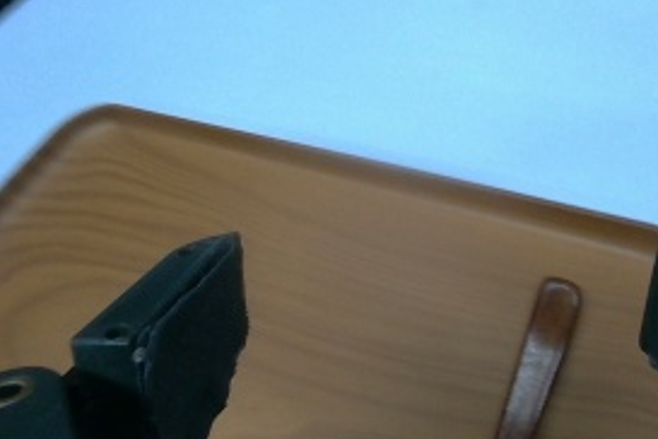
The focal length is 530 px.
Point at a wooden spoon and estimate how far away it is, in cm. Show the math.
Pixel: (524, 404)
Edge pixels: (504, 401), (543, 412)
Span in pixels = sqrt((543 - 504)^2 + (412 - 401)^2) = 41 px
Real span ≈ 1.4 cm
Distance from the camera = focal length * real span / span in pixels = 530 * 1.4 / 41 = 18.1 cm
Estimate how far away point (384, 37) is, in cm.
32.9
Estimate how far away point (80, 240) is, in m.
0.287
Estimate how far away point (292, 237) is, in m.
0.254
